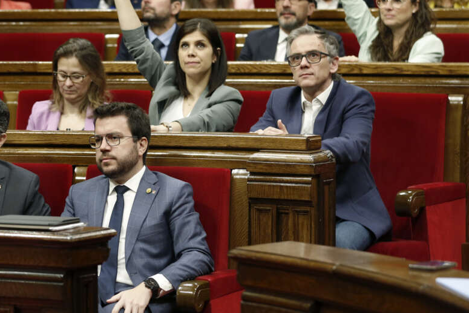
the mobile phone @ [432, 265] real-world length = 12 centimetres
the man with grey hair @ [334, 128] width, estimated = 44 centimetres
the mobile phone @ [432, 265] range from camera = 333 centimetres
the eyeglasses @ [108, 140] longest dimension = 16 centimetres
